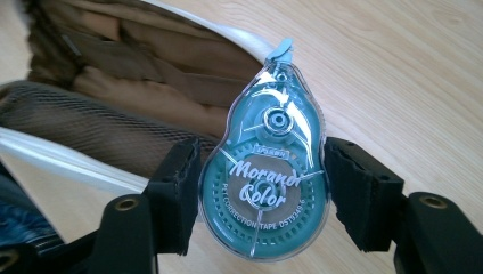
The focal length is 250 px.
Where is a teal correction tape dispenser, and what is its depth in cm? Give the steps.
Pixel: (263, 183)
Edges: (211, 154), (321, 147)
Apparent size = √((321 − 211)² + (154 − 147)²) = 110 px
Real size ≈ 3.8 cm
Distance = focal length × real size / apparent size = 250 × 3.8 / 110 = 8.6 cm
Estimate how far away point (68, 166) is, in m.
0.15
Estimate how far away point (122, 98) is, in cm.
25.1
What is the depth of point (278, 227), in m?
0.08
